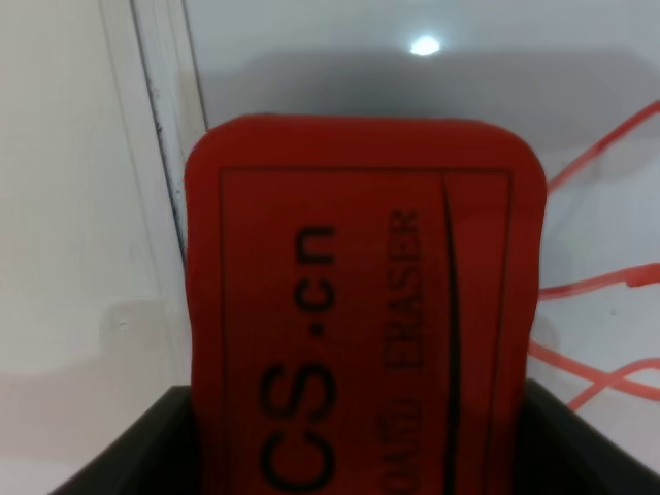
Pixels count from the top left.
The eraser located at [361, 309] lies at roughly 91 mm from the camera.
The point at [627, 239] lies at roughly 128 mm from the camera.
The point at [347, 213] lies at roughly 89 mm from the camera.
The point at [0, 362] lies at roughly 137 mm from the camera.
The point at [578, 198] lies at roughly 126 mm from the camera.
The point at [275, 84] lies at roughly 121 mm from the camera.
